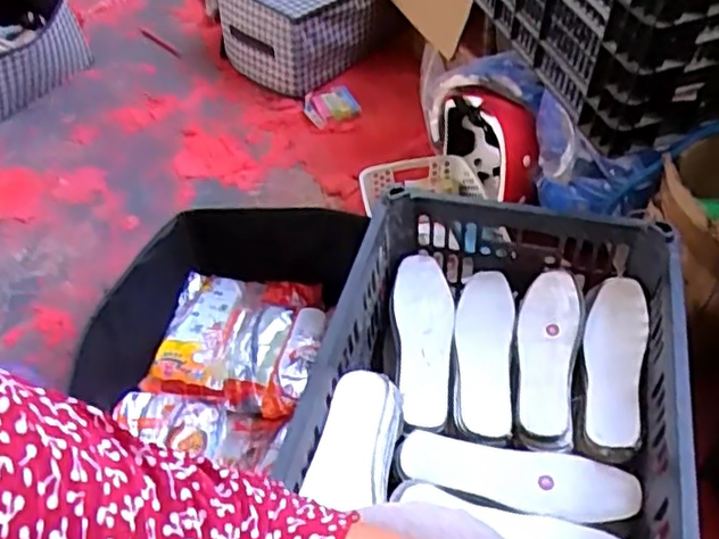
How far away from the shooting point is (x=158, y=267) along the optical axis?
1.065m

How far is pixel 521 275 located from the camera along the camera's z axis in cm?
88.6

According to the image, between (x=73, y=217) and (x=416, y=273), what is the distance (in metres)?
0.773

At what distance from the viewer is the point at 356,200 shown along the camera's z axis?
1.340 meters

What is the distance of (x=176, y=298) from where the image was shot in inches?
43.18

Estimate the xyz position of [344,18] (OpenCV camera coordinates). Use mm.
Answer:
(-32, -527, 1480)

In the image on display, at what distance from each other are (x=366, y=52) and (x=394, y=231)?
2.659 ft

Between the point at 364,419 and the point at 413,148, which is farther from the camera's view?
the point at 413,148

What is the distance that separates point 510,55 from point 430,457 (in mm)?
702

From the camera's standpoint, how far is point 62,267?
4.211 feet

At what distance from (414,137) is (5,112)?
0.982m

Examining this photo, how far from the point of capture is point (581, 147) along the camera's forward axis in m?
1.000

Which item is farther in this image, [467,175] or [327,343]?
[467,175]

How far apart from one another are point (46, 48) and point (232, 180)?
713 millimetres

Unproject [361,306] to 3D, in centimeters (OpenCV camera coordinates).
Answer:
(0.2, 4.1, 78.9)

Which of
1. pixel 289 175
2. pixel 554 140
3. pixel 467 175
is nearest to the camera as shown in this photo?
pixel 554 140

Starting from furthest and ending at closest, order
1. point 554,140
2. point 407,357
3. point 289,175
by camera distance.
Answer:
1. point 289,175
2. point 554,140
3. point 407,357

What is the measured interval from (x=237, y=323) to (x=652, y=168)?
61.6cm

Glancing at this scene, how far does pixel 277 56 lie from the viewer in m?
1.578

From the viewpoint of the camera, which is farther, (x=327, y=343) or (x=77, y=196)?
(x=77, y=196)

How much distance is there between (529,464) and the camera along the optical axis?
0.720 metres

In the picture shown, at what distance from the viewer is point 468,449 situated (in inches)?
29.10

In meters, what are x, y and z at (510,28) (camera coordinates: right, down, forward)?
(0.223, -0.356, 1.043)
